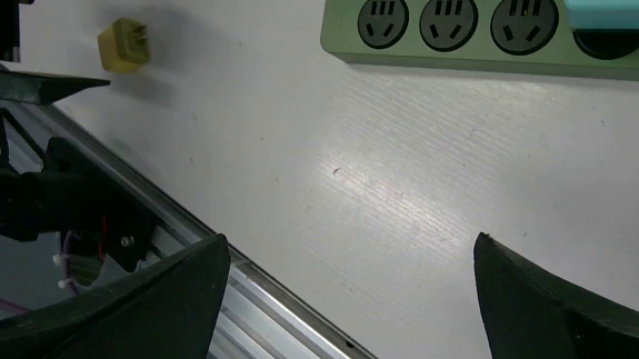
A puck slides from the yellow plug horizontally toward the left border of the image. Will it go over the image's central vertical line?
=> no
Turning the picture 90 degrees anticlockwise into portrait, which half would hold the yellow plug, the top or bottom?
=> bottom
